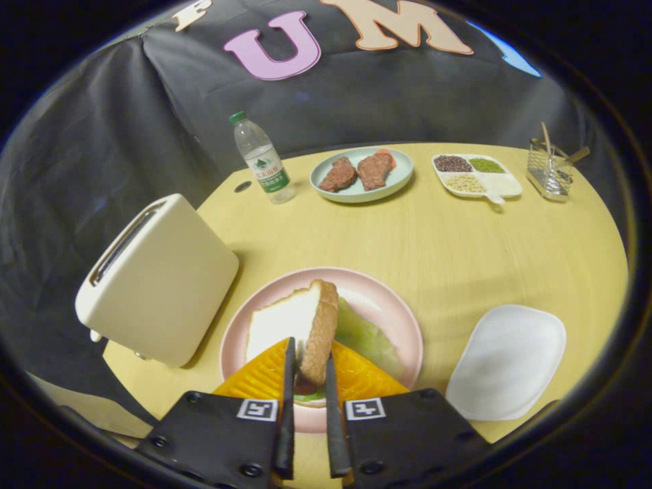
1. Is it the surface at [393, 241] or the surface at [435, 346] that's farther from the camera?
surface at [393, 241]
2. So how far is the surface at [414, 102] from the surface at [318, 256]? Report lengths in cm. Number only.
55.2
3. Locate a plate and estimate the distance from the camera (cm).
[395, 305], 21.5 cm
